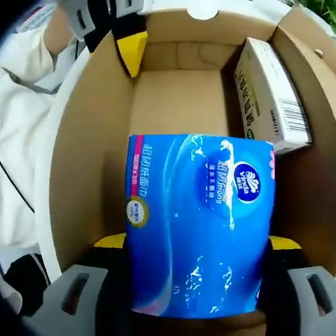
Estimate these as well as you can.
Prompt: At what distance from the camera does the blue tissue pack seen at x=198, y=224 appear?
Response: 71 mm

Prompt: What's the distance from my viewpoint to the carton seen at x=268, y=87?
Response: 77 mm

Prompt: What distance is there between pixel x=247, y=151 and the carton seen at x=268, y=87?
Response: 57 mm

